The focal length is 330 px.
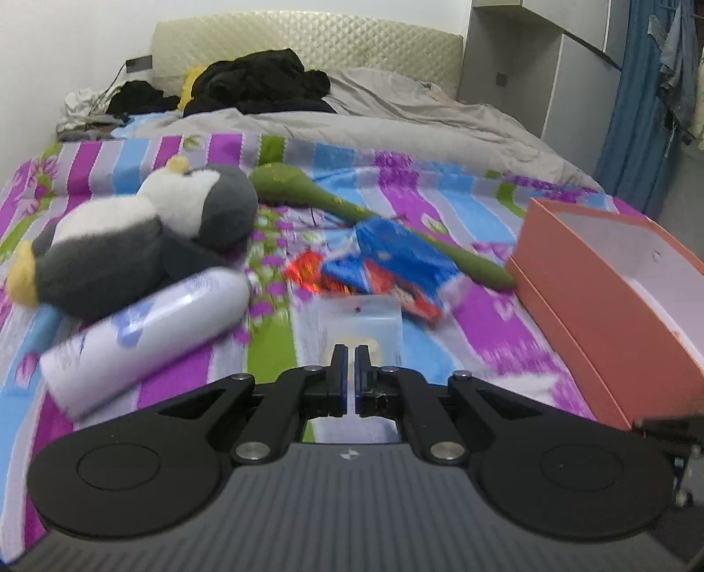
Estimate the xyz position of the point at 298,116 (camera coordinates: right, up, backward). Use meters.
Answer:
(-0.123, 0.373, -0.707)

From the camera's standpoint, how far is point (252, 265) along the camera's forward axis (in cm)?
37.0

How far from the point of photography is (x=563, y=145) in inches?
67.66

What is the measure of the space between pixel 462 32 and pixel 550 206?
197.7 centimetres

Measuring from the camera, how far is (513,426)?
65 millimetres

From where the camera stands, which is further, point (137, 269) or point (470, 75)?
point (470, 75)

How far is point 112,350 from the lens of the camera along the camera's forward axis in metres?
0.204

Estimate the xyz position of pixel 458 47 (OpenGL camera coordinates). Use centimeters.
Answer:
(67.2, 142.3, -161.6)

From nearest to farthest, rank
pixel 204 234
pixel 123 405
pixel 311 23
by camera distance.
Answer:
pixel 123 405, pixel 204 234, pixel 311 23

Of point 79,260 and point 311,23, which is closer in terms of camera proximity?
point 79,260

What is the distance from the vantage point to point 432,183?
0.601 metres

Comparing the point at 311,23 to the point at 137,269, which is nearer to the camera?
the point at 137,269

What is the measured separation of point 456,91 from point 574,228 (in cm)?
182.9

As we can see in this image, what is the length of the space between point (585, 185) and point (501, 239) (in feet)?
1.960

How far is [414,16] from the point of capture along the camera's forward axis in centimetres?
151.0

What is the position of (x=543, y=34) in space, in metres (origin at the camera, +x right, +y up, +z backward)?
(1.190, 1.485, -1.356)

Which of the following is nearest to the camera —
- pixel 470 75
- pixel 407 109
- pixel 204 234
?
pixel 204 234

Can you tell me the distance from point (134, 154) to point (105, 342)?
479 millimetres

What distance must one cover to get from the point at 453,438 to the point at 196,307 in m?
0.254

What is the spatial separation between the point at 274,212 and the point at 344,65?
5.083 feet

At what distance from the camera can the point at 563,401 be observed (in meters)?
0.231

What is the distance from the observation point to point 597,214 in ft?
1.250

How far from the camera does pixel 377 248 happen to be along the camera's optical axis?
356 millimetres
